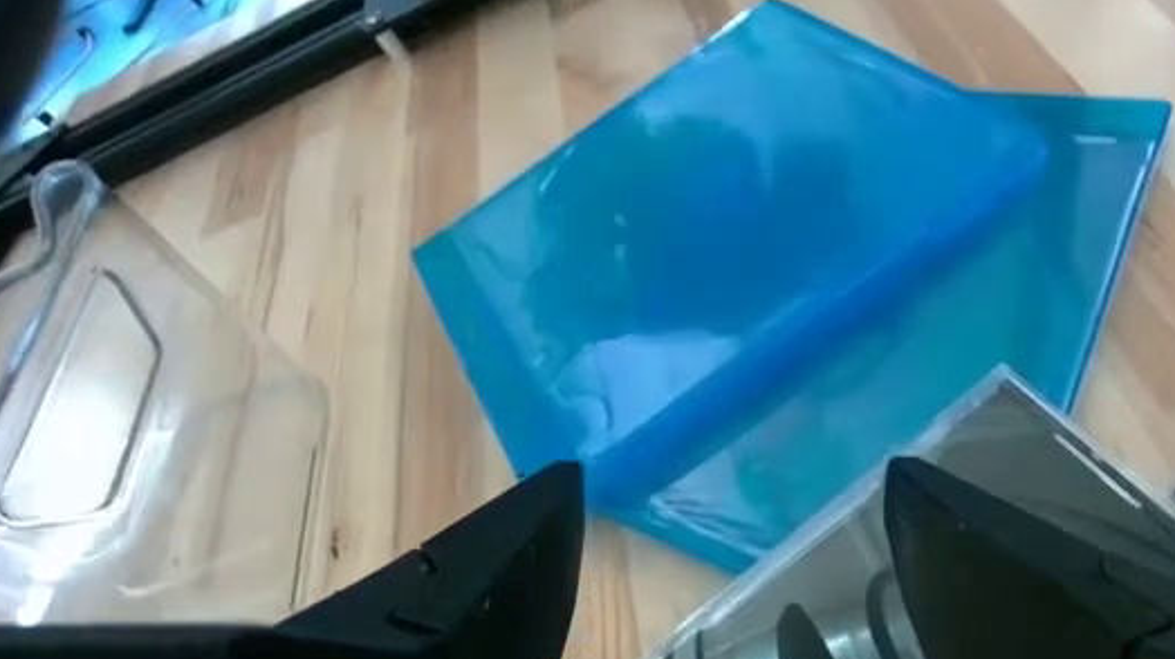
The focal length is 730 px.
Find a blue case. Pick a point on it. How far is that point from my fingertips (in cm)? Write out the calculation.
Where the fingertips would meet: pixel (741, 496), depth: about 11.0 cm
Blue case: pixel (655, 279), depth: about 23.5 cm
Forward = object depth - fingertip depth = 23.5 - 11.0 = 12.5 cm
Right of the fingertips: about -1.6 cm
Down from the fingertips: about -4.8 cm
Distance = sqrt(forward^2 + right^2 + down^2) = sqrt(12.5^2 + (-1.6)^2 + (-4.8)^2) = 13.5 cm
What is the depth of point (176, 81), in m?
0.500
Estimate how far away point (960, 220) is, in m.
0.214
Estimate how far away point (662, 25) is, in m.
0.352
